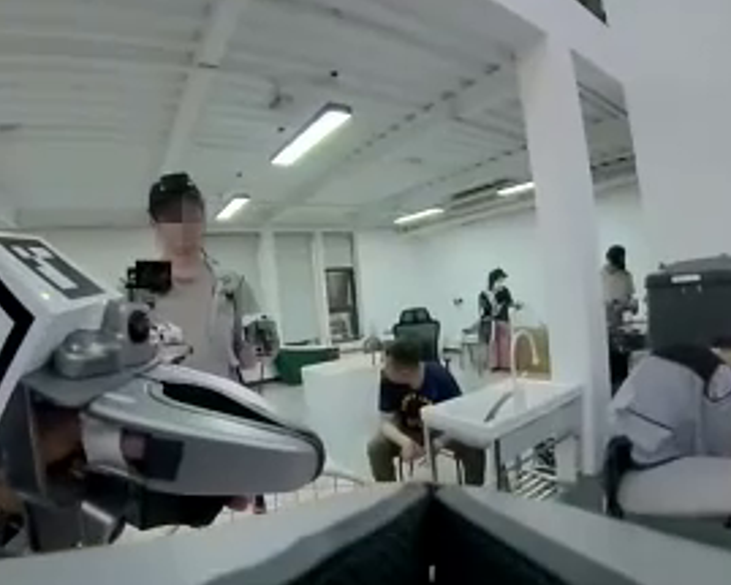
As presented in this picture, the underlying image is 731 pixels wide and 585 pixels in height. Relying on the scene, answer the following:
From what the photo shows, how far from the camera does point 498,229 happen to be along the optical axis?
16.528 ft

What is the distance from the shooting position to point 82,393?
0.548ft

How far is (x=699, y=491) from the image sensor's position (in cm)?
80.8

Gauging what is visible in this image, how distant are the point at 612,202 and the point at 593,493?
391.8cm

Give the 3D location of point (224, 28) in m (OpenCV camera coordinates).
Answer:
(-0.691, -1.217, 1.713)

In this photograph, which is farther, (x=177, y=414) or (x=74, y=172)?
(x=74, y=172)

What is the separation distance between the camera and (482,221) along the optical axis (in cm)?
524.8

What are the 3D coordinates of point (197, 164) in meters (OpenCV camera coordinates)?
(-1.719, -1.272, 3.985)

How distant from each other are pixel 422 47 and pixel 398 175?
8.233 feet

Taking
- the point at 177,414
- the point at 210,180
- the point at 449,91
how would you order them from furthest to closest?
the point at 210,180, the point at 449,91, the point at 177,414

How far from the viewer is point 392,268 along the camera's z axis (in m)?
5.704

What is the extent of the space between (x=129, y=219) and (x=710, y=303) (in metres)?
6.209

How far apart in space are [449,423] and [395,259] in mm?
4170

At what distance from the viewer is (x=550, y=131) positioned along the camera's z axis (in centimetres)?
181.9

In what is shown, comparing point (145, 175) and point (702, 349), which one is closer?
point (702, 349)

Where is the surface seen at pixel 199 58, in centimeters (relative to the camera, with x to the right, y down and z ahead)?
(-91.1, -122.9, 198.4)

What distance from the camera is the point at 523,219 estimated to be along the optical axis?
4771mm

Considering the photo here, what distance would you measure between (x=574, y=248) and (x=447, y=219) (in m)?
3.655

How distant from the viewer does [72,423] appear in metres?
0.165

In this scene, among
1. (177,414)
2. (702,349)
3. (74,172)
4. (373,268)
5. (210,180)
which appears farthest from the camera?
(373,268)

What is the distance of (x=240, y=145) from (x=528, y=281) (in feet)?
11.690

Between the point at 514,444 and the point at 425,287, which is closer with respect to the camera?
the point at 514,444

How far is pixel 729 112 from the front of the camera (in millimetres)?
1694
